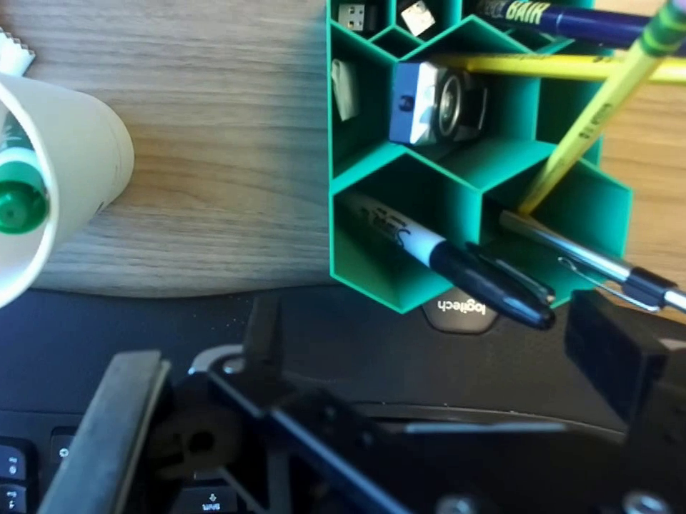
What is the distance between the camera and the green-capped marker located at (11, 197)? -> 6.0 in
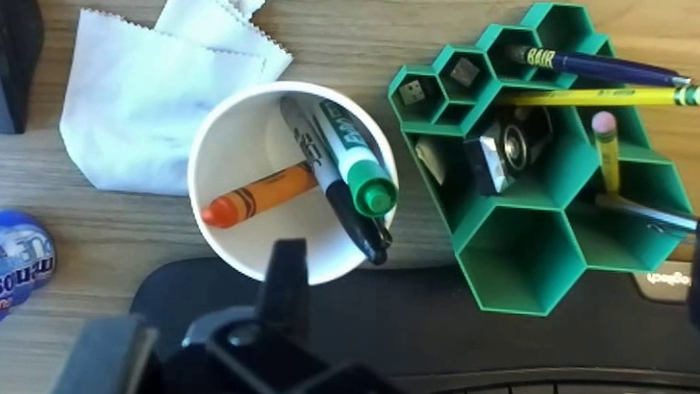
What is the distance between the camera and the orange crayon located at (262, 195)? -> 12.6 in
